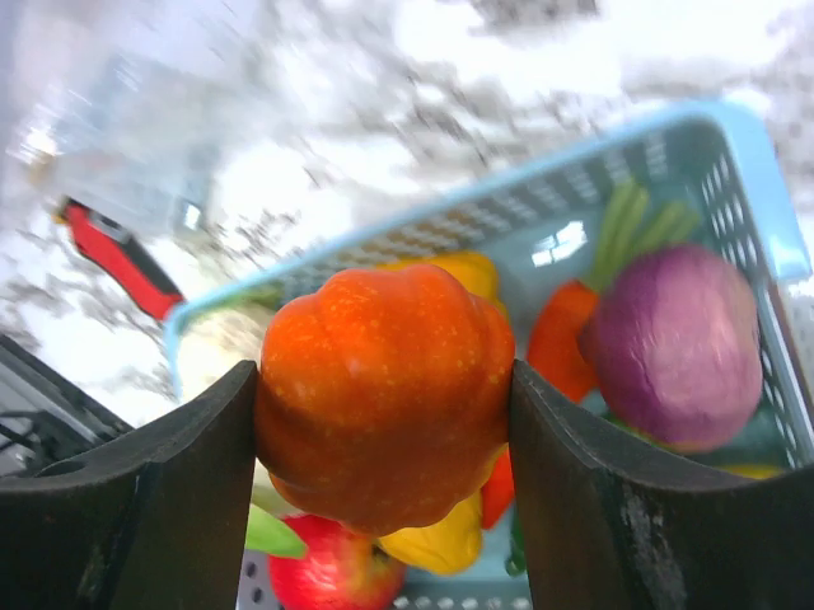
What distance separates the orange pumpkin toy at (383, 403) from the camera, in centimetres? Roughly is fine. 12 centimetres
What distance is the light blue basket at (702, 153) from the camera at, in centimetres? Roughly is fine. 18 centimetres
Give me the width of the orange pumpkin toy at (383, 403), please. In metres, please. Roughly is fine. 0.06 metres
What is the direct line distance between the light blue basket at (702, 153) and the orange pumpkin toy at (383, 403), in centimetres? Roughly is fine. 15 centimetres
